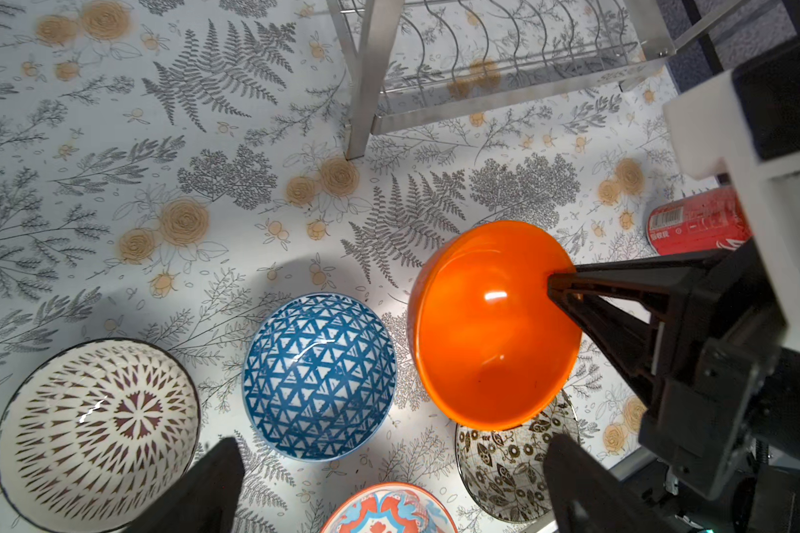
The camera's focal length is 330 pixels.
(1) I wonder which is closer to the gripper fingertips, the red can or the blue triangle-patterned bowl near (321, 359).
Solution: the blue triangle-patterned bowl
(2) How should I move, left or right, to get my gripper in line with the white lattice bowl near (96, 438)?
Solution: left
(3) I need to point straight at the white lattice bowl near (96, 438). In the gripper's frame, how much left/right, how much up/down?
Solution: left by 221 mm, down by 136 mm
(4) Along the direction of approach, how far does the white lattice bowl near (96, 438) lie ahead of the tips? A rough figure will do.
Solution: 106 mm
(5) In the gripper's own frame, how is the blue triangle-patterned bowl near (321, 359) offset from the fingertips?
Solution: left by 62 mm, down by 122 mm, forward by 170 mm
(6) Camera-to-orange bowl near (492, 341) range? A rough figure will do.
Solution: 222 mm
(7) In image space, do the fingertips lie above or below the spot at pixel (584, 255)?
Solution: below
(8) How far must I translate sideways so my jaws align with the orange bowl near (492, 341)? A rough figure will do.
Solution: right by 68 mm
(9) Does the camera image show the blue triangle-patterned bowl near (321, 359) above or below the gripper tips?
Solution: above
